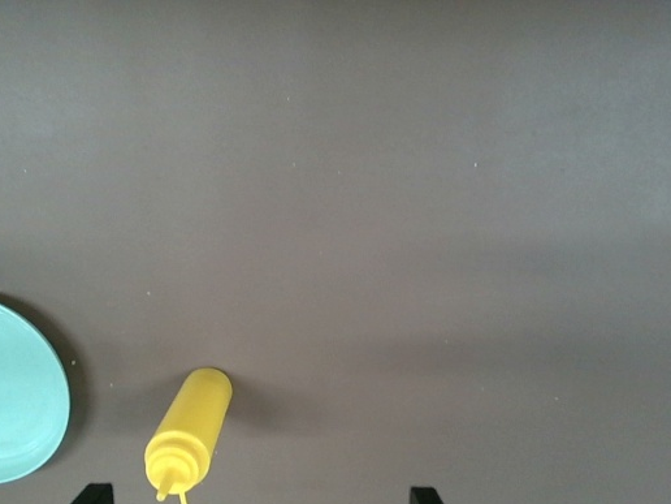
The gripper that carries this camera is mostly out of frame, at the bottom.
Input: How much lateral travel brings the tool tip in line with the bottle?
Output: 0.072 meters left.
